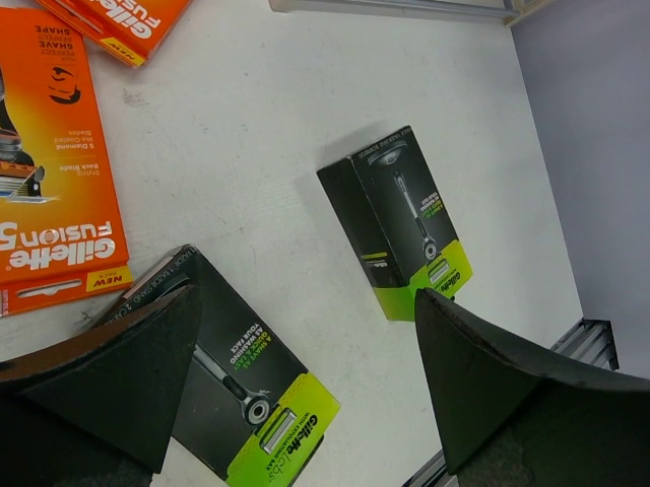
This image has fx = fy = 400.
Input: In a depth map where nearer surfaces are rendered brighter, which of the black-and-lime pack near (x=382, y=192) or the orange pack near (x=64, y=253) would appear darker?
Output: the black-and-lime pack
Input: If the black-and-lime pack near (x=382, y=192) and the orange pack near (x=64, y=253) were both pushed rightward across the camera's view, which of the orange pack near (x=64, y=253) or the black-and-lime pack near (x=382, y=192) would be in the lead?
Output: the black-and-lime pack
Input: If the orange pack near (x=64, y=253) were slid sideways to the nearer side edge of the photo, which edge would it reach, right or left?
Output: left
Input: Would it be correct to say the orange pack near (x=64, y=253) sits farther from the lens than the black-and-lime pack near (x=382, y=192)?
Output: no
